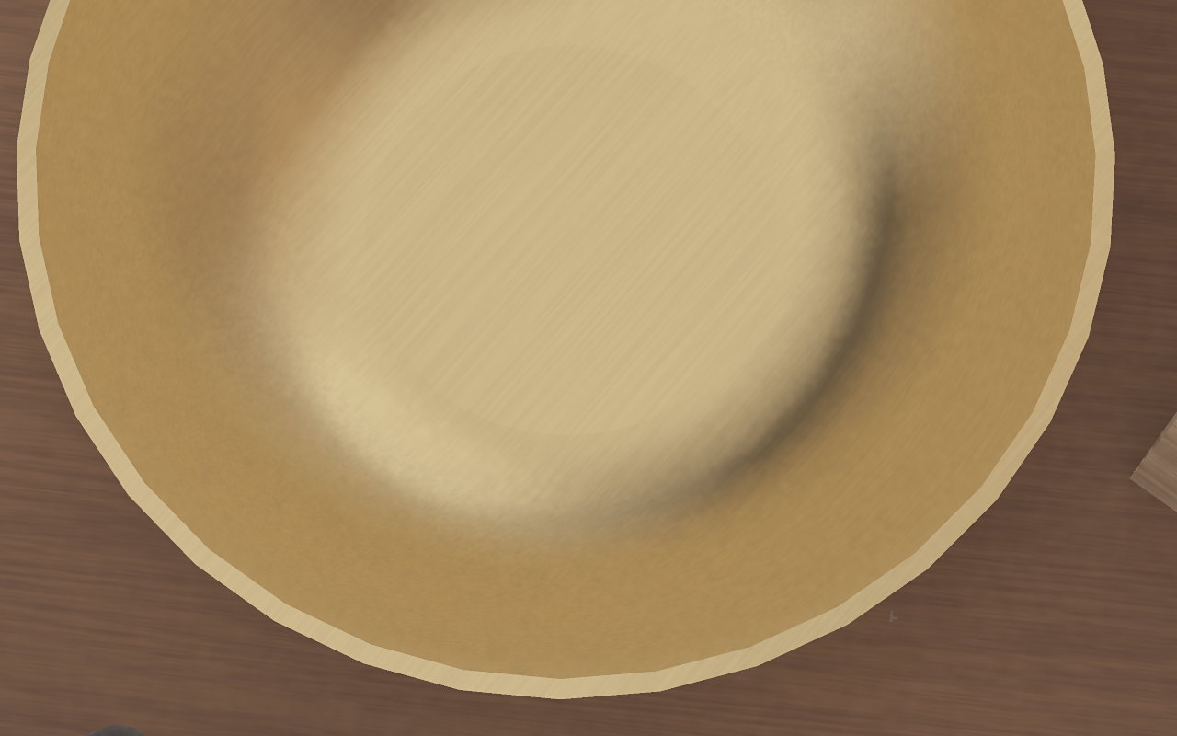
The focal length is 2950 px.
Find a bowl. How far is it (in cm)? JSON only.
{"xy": [565, 305], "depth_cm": 49.5}
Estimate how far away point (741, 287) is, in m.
0.495
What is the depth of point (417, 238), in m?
0.498
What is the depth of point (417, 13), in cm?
50.6
